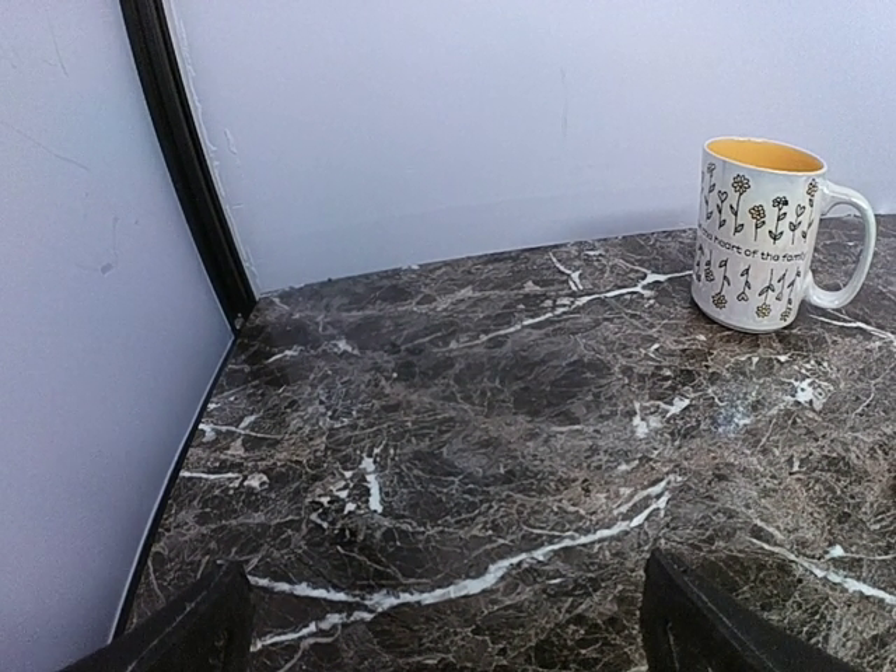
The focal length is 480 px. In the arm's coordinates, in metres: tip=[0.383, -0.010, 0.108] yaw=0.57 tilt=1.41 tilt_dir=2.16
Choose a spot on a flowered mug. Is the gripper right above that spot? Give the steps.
Flowered mug: pixel (766, 192)
Spot straight below the gripper: below the picture
Error right in the picture ~ 0.194 m
Error up in the picture ~ 0.190 m
Picture right, in the arm's axes = (cos(yaw), sin(yaw)) = (cos(0.57), sin(0.57)) = (0.842, 0.540)
Picture up, in the arm's axes = (-sin(yaw), cos(yaw)) = (-0.540, 0.842)
Move = error right * picture right + error up * picture up = 0.194 * (0.842, 0.540) + 0.190 * (-0.540, 0.842) = (0.061, 0.265) m
Target = tip + move = (0.383, -0.010) + (0.061, 0.265) = (0.444, 0.255) m
Distance to move = sqrt(0.061**2 + 0.265**2) = 0.272 m
Lined up (within 0.02 m)? 0.272 >= 0.02, so no
